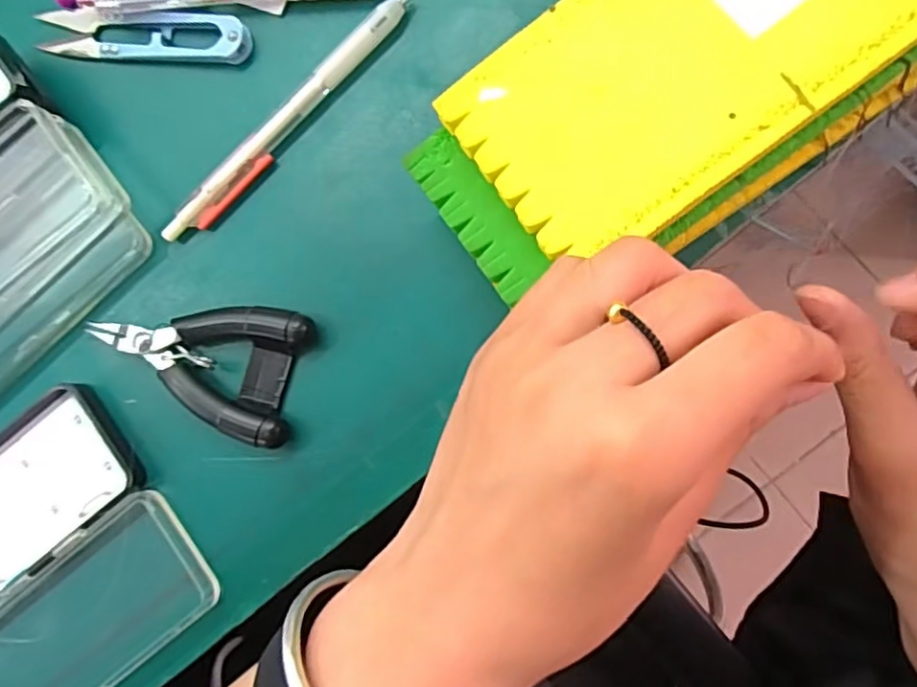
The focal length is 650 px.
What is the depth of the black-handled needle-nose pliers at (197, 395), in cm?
26.6
